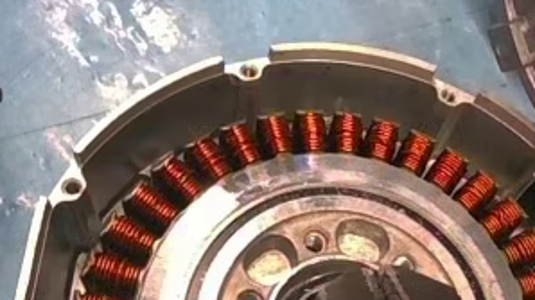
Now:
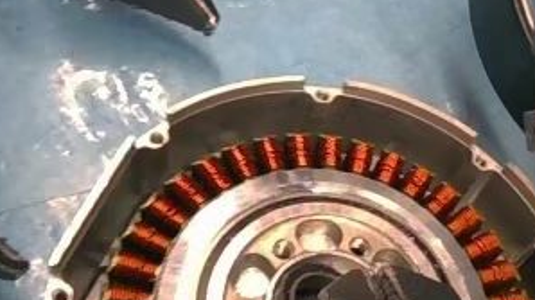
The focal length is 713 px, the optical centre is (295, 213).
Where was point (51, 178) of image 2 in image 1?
[42, 106]
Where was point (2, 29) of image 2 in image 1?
out of view
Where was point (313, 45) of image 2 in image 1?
out of view
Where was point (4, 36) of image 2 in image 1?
out of view
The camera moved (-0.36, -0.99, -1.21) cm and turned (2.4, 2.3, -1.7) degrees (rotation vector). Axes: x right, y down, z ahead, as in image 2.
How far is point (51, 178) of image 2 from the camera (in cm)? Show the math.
Same point in image 1: (42, 106)
Lens distortion: small
Without the rotation = (42, 106) rotated by (-2.4, -2.3, 1.7) degrees = (14, 127)
Shift in y = 127 − 178 = -51 px
Pixels from centre = 127 − 213 = -86 px
Depth = (focal length × move down − pixels from centre × move ahead) / shift = (713 × (-0.99) − (-86) × (-1.21)) / (-51) = (-705.87 − 104.06) / (-51) = -809.93 / (-51) = 15.9 cm
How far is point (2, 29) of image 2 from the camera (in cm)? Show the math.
Same point in image 1: out of view, so can't triangulate
Depth by eye ≈ 17.2 cm
